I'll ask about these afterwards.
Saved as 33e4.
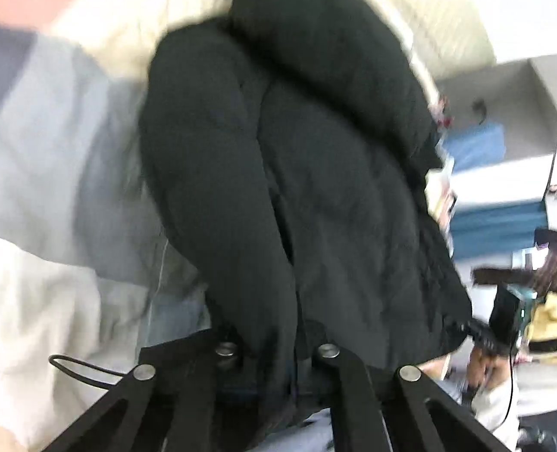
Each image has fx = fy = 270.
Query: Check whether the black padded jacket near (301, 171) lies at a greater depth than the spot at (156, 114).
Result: Yes.
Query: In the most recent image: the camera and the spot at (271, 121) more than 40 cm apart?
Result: No.
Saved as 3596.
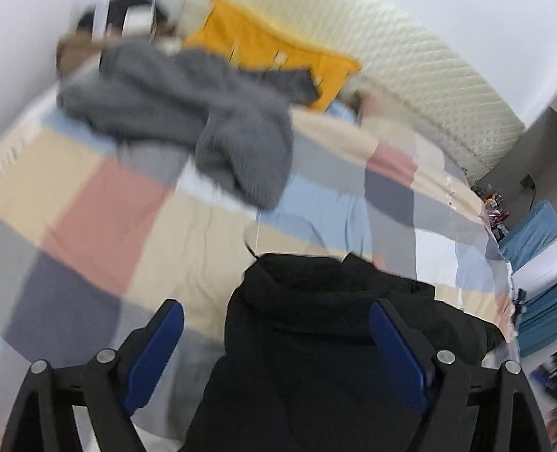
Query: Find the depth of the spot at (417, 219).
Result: 70.2 cm.
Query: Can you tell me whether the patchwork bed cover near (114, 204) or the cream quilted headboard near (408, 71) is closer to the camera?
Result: The patchwork bed cover.
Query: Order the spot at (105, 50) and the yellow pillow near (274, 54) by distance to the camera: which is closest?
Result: The spot at (105, 50).
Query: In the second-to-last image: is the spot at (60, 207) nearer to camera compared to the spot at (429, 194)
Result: Yes.
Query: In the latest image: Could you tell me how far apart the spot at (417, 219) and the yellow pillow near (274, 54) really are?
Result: 75.0 cm.
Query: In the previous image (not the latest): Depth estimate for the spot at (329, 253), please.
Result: 21.6 cm.
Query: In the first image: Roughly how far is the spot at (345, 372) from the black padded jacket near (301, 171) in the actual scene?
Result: 17.5 cm.
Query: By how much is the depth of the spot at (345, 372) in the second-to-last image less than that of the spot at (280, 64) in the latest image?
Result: 76.4 cm.
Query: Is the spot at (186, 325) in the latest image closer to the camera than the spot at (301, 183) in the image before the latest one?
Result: No.
